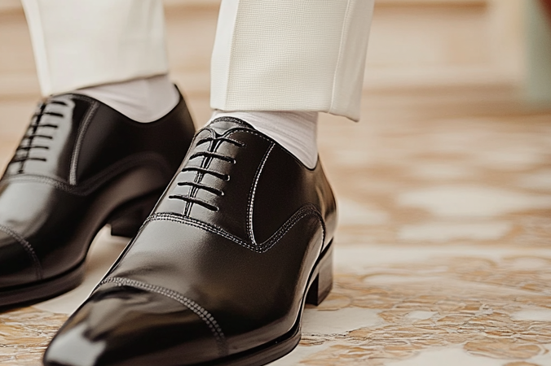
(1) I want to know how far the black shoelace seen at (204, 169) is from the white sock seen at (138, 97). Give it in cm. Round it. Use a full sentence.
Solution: The direct distance between the black shoelace seen at (204, 169) and the white sock seen at (138, 97) works out to 18 cm.
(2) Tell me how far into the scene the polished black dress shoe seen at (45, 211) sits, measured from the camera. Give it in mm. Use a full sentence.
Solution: The z-distance from the camera to the polished black dress shoe seen at (45, 211) is 799 mm.
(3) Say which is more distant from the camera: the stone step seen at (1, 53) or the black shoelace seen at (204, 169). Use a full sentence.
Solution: Between the stone step seen at (1, 53) and the black shoelace seen at (204, 169), the more distant from the lens is the stone step.
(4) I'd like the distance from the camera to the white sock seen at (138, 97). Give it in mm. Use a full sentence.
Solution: From where the picture was taken, the white sock seen at (138, 97) is about 893 mm away.
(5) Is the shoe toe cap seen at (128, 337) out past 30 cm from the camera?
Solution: yes
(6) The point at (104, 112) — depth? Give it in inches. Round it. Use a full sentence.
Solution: In this image, the depth of the point at (104, 112) is roughly 34 in.
